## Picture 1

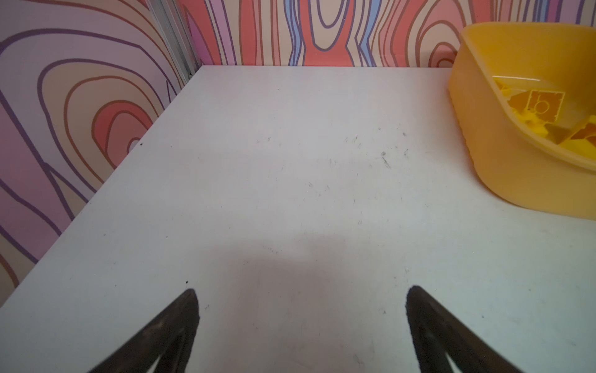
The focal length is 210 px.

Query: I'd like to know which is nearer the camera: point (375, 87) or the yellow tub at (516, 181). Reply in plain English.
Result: Going with the yellow tub at (516, 181).
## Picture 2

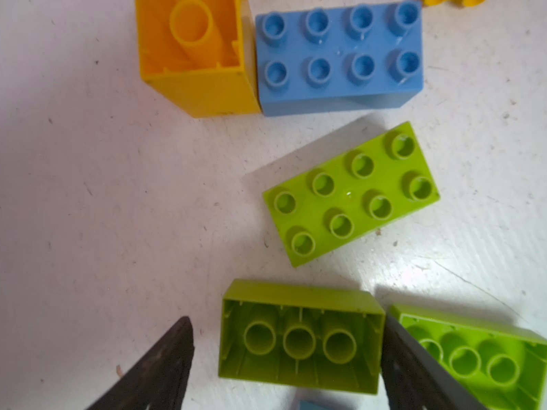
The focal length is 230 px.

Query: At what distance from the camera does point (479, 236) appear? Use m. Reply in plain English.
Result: The camera is 0.10 m from point (479, 236).
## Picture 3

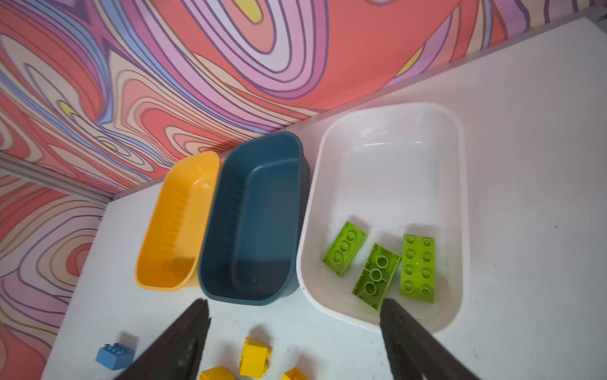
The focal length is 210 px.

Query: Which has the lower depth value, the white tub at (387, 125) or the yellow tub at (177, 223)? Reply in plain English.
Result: The white tub sits closer.
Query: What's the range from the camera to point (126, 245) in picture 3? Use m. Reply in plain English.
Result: It's 0.56 m away.
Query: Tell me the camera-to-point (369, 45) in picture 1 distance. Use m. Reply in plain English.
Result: About 0.37 m from the camera.
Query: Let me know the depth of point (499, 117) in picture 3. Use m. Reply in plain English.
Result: Around 0.28 m.
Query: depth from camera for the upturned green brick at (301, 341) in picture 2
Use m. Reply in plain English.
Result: Maybe 0.09 m.
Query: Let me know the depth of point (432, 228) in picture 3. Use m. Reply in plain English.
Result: I'd say 0.26 m.
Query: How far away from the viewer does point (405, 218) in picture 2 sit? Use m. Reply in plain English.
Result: Maybe 0.11 m.
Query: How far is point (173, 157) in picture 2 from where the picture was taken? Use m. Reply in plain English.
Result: It's 0.11 m away.
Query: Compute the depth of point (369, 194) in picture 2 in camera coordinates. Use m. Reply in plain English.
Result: Maybe 0.09 m.
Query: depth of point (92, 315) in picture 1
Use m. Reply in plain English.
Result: 0.15 m, roughly.
